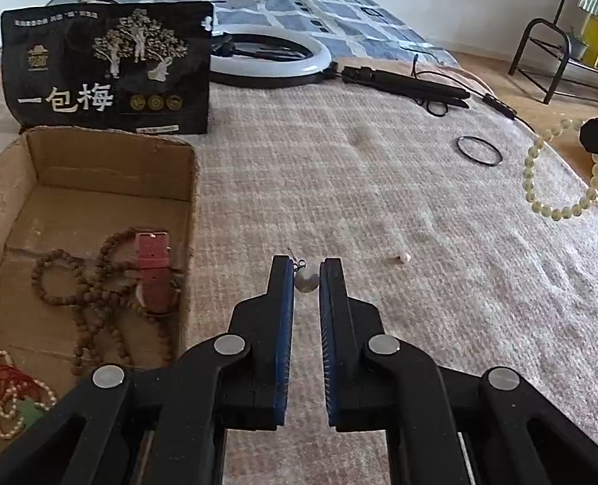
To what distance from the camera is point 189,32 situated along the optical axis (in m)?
0.331

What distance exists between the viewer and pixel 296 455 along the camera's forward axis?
8.51 inches

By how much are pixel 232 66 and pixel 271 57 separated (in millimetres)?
123

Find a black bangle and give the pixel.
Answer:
(480, 151)

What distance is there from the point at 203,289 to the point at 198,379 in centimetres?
22.2

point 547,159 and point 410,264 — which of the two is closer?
point 410,264

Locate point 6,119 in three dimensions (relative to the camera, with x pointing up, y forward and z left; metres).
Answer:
(0.132, 0.364, 0.364)

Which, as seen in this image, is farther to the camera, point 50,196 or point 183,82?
point 183,82

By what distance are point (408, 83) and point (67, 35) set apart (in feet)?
1.580

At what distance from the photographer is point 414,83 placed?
0.554 metres

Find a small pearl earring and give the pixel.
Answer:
(304,281)

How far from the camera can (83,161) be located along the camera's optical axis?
0.971 feet

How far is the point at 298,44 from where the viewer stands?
620mm

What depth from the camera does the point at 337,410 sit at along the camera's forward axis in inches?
2.76

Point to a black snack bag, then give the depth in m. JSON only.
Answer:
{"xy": [110, 69], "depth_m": 0.334}

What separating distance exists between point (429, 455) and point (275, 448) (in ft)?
0.638

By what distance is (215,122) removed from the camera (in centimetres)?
43.1

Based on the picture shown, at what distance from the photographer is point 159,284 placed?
22.4 cm

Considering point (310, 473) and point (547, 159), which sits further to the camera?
point (547, 159)

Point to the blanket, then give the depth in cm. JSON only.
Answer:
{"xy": [366, 214], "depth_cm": 36.8}

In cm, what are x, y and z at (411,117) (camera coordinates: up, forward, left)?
(17.4, 51.6, -16.1)

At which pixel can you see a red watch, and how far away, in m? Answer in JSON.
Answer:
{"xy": [154, 271], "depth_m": 0.222}
